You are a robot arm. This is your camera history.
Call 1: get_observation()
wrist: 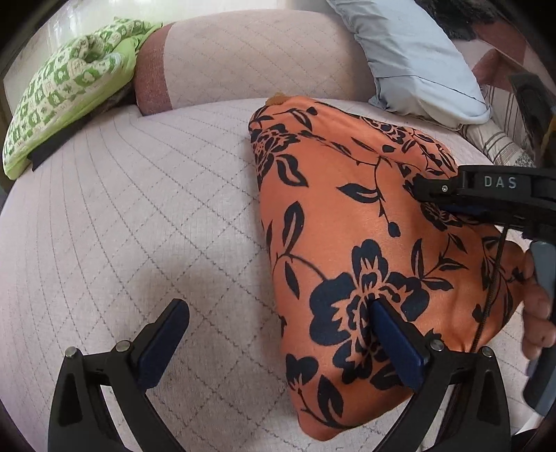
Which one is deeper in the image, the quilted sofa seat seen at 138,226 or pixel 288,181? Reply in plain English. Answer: Of pixel 288,181 and the quilted sofa seat seen at 138,226, the camera is farther from the quilted sofa seat seen at 138,226.
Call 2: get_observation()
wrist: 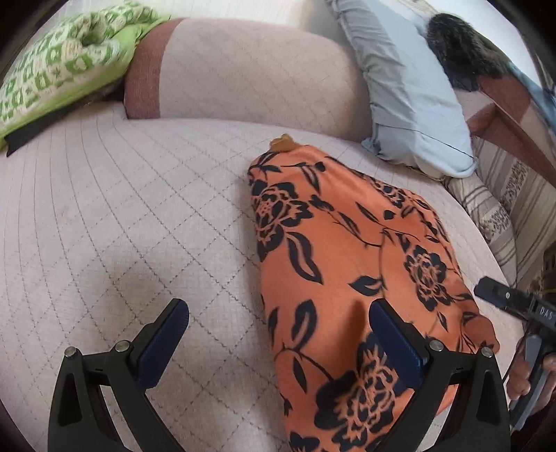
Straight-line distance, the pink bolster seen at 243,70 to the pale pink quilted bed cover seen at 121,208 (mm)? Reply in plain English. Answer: A string stretched from the pink bolster seen at 243,70 to the pale pink quilted bed cover seen at 121,208 would measure 306 mm.
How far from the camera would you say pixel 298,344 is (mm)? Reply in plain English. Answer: Pixel 298,344 appears at a camera distance of 107 mm.
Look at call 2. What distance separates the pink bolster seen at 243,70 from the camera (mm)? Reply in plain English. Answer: The estimated depth of the pink bolster seen at 243,70 from the camera is 287 mm.
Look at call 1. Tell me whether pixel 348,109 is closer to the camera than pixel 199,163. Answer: no
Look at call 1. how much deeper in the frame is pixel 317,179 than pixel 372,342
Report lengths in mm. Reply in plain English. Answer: The extra depth of pixel 317,179 over pixel 372,342 is 33 mm.
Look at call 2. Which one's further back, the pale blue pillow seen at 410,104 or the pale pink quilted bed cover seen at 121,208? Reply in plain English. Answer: For the pale blue pillow seen at 410,104 versus the pale pink quilted bed cover seen at 121,208, the deeper object is the pale blue pillow.
